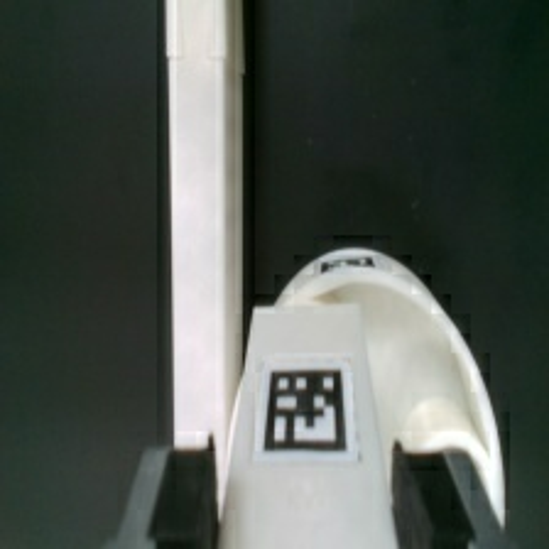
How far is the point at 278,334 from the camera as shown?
0.359 feet

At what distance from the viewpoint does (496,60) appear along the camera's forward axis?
153 mm

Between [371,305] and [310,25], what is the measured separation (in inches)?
2.75

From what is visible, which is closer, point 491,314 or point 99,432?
point 491,314

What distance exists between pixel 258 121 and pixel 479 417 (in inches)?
4.32

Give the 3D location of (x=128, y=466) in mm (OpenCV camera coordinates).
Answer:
(-74, 55, 192)

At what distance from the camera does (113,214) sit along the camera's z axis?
182mm

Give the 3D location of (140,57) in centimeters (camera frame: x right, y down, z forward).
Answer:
(-6.1, -5.3, 17.3)

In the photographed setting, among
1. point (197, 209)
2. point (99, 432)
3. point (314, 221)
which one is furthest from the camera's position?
point (99, 432)

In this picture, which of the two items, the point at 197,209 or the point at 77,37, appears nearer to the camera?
the point at 197,209

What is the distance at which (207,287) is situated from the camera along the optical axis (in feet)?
0.481

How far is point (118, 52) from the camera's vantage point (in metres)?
0.174

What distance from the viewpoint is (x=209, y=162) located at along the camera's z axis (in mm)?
142

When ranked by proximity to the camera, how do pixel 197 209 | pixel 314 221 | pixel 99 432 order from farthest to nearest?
pixel 99 432 → pixel 314 221 → pixel 197 209

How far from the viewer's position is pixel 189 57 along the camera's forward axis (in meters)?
0.139

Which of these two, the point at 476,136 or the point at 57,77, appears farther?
the point at 57,77

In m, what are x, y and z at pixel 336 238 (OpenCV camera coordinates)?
(0.026, -0.008, 0.169)

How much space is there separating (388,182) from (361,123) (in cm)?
1.8

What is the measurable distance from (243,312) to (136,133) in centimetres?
6.7

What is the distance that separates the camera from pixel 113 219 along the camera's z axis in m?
0.182

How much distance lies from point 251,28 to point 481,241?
4.26 inches

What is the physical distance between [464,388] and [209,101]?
0.114 metres

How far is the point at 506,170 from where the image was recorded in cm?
15.6
